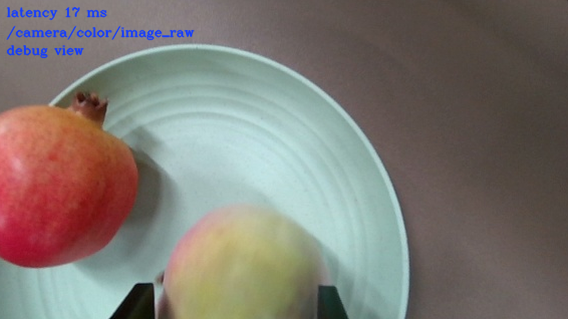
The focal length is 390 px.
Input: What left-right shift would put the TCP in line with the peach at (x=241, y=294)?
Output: right by 3 millimeters
